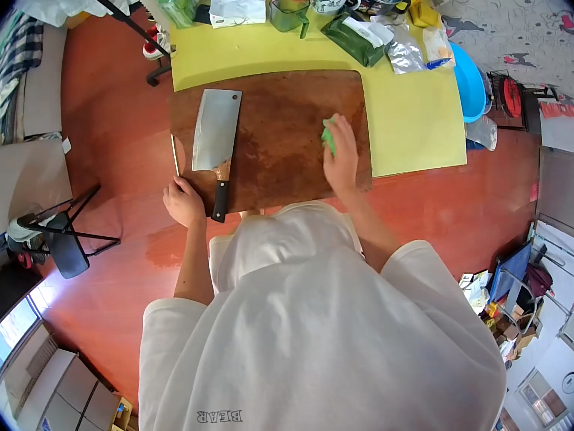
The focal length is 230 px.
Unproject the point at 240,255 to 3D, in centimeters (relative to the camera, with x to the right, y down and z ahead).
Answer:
(-9.1, 7.6, 43.6)

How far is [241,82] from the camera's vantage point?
1.404 ft

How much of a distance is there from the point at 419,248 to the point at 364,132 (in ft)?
0.98

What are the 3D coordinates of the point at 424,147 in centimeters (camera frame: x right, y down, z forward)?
(37.5, -18.9, 52.9)

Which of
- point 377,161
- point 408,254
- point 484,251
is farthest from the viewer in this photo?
point 484,251

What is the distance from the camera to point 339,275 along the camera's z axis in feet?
0.96

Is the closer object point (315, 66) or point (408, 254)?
point (408, 254)

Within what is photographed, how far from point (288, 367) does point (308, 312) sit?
0.241 feet

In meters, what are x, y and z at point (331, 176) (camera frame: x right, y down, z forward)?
(0.091, -0.080, 0.461)

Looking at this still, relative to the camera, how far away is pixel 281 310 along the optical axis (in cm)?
25.6

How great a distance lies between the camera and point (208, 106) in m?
0.43

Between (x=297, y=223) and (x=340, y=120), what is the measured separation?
0.24 m

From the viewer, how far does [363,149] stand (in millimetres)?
504

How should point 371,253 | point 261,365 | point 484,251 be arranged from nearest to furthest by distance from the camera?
point 261,365, point 371,253, point 484,251

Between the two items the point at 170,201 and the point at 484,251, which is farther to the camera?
the point at 484,251

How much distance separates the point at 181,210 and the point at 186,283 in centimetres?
16.8

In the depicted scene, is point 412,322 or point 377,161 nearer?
point 412,322

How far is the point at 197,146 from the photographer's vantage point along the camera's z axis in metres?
0.45

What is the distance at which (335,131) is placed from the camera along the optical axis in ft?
1.46

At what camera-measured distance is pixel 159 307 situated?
0.30 m

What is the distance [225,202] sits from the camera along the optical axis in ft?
1.58

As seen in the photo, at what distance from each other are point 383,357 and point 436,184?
5.385 ft

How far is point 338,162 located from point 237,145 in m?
0.22
